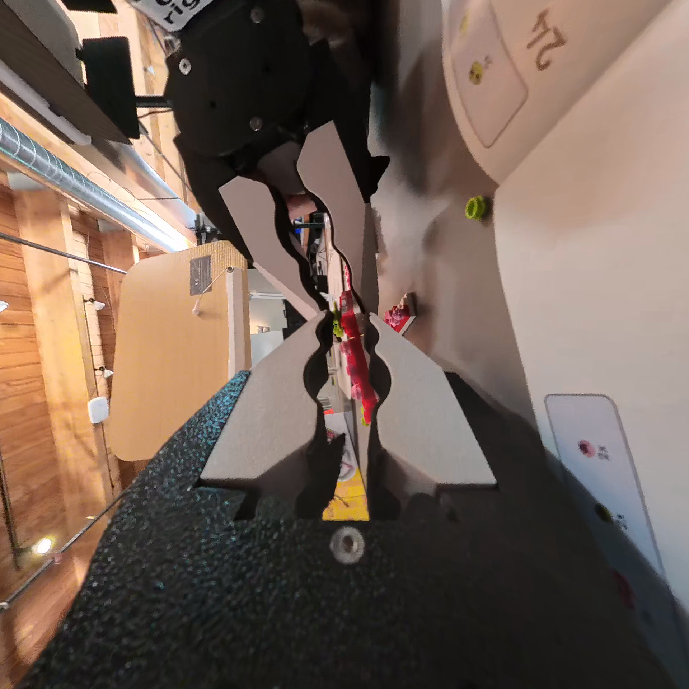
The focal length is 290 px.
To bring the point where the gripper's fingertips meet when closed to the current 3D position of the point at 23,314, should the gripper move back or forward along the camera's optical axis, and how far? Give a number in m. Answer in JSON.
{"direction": "forward", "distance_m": 2.590}

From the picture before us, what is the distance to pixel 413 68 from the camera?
144mm

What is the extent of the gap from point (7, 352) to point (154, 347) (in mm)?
3402

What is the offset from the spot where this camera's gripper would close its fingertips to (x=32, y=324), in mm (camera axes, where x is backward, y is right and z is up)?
(-2676, -3057, 176)

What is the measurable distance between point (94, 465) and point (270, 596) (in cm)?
412.6

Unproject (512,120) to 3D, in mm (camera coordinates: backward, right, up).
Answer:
(-77, 45, 60)

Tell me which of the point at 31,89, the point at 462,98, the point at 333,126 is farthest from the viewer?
the point at 31,89

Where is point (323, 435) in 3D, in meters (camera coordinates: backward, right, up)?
(-0.077, -0.006, -0.024)

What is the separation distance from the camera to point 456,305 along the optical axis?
0.12m

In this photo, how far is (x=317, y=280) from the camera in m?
0.87

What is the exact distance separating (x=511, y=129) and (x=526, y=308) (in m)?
0.05

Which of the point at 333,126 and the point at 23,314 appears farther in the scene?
the point at 23,314

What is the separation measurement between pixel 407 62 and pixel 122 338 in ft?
1.79

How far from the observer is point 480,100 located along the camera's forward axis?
0.08m

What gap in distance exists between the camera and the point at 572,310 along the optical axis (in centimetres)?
6.9

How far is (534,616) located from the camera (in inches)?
1.66

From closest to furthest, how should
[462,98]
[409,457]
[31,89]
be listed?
[409,457]
[462,98]
[31,89]

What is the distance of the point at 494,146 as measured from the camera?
8.5 cm

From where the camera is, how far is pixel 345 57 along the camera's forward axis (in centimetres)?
17.1

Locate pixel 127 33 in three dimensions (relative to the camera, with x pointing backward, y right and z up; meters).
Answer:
(-4.374, -3.283, 4.705)

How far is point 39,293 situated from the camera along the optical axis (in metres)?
2.84

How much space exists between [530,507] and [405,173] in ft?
0.55

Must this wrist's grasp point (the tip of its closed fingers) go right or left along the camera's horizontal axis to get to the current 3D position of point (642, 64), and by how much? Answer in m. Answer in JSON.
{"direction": "right", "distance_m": 0.053}

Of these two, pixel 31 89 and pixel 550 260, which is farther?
pixel 31 89

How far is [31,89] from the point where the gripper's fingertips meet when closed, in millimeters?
581

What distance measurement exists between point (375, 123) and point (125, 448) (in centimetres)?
52.2

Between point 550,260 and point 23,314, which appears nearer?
point 550,260
